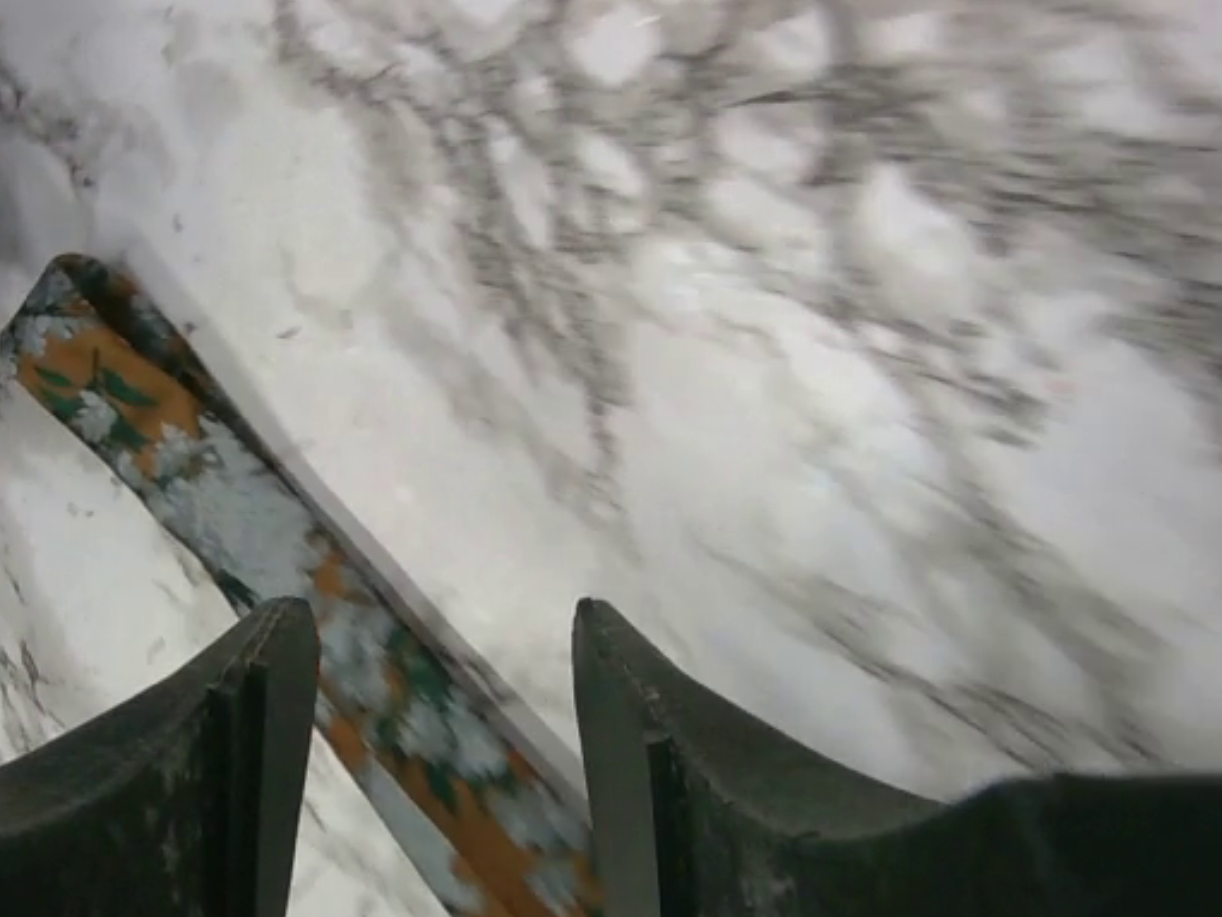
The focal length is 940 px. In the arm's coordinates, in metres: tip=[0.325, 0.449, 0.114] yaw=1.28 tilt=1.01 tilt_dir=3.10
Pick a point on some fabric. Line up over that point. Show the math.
Fabric: at (498, 846)
Spot straight below the gripper: (594, 608)
Offset right in the picture ≈ -0.021 m
Offset up in the picture ≈ -0.056 m
Picture right, in the arm's axes = (cos(yaw), sin(yaw)) = (cos(1.28), sin(1.28)) = (0.287, 0.958)
Picture up, in the arm's axes = (-sin(yaw), cos(yaw)) = (-0.958, 0.287)
Move = offset right × picture right + offset up × picture up = -0.021 × (0.287, 0.958) + (-0.056) × (-0.958, 0.287) = (0.048, -0.036) m
New position = tip + move = (0.325, 0.449) + (0.048, -0.036) = (0.373, 0.413) m
Distance to move = √(0.048² + (-0.036)²) = 0.060 m
Already lined up (within 0.02 m)? 0.060 ≥ 0.02, so no
